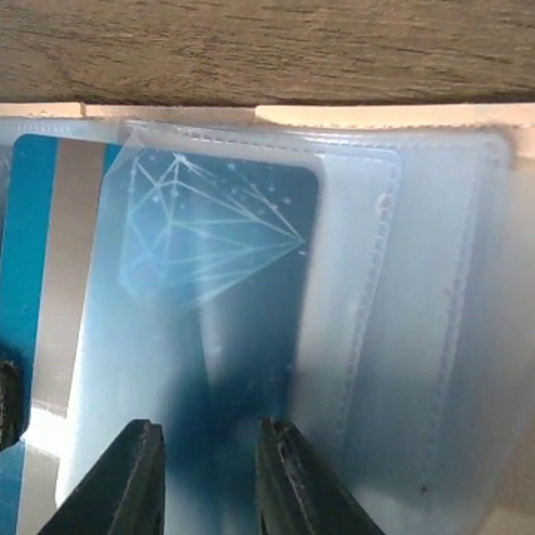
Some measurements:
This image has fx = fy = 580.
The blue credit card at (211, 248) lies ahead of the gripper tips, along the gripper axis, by 0.6 in.
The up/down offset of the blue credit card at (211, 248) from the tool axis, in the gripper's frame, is 1.2 in up.
